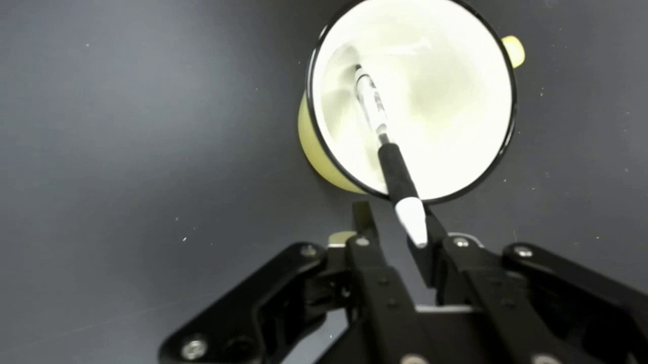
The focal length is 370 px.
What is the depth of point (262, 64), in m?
0.235
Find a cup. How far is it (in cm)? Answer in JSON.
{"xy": [437, 59], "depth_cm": 16.5}
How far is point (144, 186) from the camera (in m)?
0.220
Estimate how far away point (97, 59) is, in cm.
21.7
